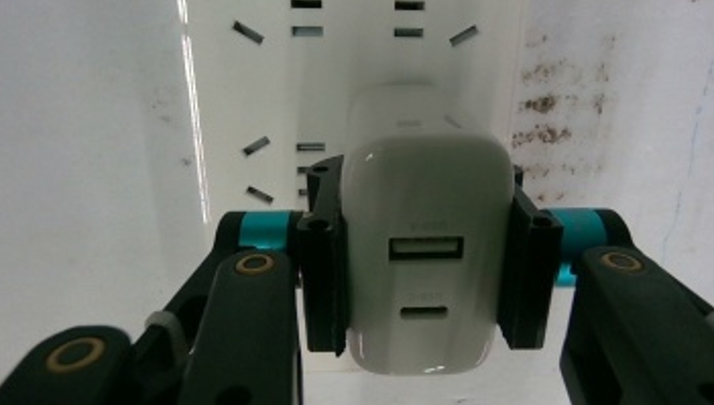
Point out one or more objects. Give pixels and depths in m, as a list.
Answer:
- flat white power strip (354, 43): 0.111 m
- smooth white charger (424, 257): 0.086 m

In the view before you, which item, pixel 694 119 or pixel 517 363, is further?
pixel 517 363

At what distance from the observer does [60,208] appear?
149 millimetres

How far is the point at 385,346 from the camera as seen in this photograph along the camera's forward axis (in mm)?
93

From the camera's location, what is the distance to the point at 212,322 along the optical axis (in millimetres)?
62

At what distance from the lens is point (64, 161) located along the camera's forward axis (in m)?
0.144

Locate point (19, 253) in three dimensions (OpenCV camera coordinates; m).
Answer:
(-0.116, 0.017, 0.154)

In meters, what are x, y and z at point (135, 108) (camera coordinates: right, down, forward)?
(-0.070, -0.029, 0.140)

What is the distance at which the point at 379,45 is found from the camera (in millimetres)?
112

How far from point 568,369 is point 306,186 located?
0.250 ft

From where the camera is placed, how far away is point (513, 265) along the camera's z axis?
8.6 centimetres

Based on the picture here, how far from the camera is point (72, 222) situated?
0.152 meters

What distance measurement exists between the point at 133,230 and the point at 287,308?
0.112 meters

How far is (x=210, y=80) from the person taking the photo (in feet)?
0.368

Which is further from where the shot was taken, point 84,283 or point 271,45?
point 84,283

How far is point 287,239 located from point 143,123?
0.082 meters

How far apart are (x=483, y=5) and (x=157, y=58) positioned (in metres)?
0.096

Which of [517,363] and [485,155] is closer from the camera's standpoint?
[485,155]
